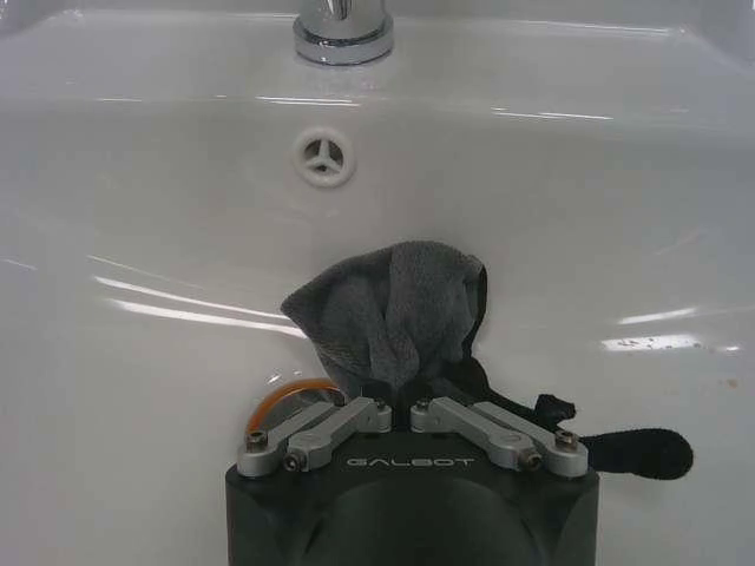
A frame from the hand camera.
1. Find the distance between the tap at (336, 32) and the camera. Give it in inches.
~8.1 inches.
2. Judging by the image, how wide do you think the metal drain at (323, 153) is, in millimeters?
~26 millimeters.
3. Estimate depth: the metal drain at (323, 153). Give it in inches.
~7.8 inches.
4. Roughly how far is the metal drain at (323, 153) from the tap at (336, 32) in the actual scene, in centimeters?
~5.8 centimeters.
